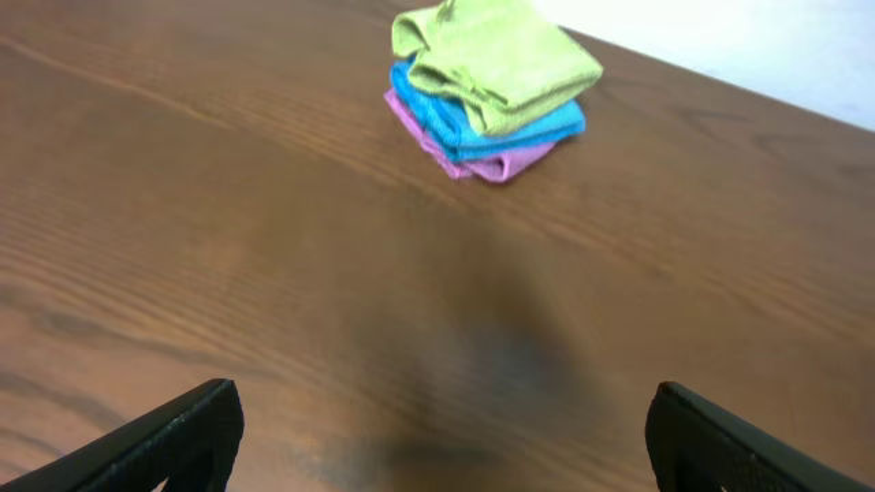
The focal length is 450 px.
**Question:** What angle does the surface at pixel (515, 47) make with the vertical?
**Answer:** 80°

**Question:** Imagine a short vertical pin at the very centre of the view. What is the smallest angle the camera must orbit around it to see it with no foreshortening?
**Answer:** 56°

